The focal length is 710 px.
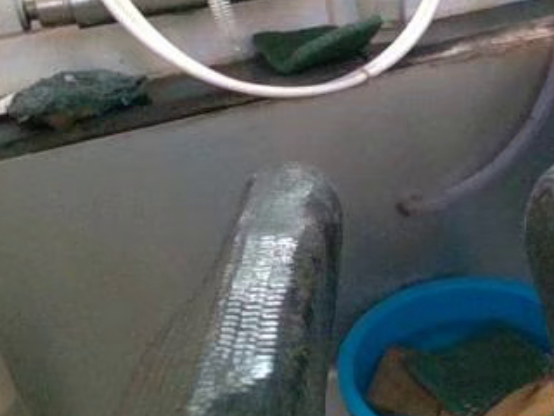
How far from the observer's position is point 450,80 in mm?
435

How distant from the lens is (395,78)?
0.426 metres

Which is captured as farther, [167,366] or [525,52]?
[525,52]

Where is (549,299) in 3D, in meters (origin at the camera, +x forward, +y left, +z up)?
(0.091, -0.037, -0.013)

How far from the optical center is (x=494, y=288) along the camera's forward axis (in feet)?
1.517

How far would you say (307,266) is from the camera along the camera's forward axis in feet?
0.236

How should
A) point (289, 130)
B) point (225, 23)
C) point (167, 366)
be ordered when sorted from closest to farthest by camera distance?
point (167, 366)
point (225, 23)
point (289, 130)

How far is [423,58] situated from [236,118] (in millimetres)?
125

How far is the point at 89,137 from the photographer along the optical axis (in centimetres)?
40.0

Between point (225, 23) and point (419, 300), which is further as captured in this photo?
point (419, 300)

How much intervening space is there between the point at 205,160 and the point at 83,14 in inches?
4.09

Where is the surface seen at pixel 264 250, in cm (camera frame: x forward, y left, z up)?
(7.2, 0.1, -0.4)

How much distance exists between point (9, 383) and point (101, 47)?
20.0cm

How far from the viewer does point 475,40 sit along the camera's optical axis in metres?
0.435

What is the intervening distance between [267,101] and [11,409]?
216 millimetres

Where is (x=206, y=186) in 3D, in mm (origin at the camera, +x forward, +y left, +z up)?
(424, 41, 14)

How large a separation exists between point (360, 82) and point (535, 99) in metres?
0.137

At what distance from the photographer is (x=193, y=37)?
0.429m

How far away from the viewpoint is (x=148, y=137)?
0.405 metres

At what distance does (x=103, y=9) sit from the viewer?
38.5 cm

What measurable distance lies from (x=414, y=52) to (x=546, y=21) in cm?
9.7

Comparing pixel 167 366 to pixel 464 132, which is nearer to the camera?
pixel 167 366

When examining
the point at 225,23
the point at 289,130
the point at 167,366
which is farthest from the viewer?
the point at 289,130
